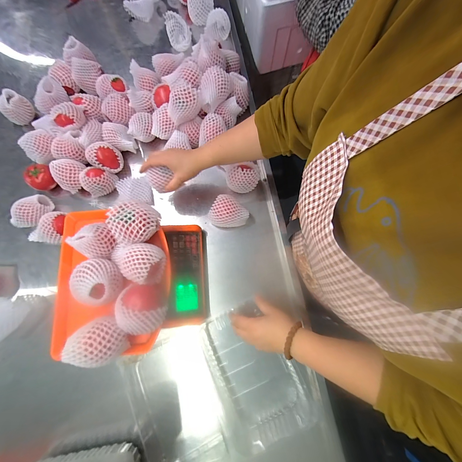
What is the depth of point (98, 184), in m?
0.54
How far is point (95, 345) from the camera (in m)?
0.34
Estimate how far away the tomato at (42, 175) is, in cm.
59.0
